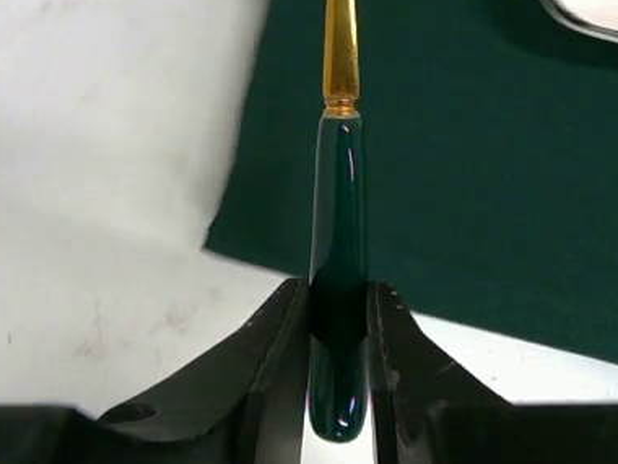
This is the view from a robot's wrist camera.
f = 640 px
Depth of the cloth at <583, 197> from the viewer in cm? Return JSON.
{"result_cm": 21.9}
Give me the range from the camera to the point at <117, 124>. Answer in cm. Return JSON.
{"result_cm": 23.7}
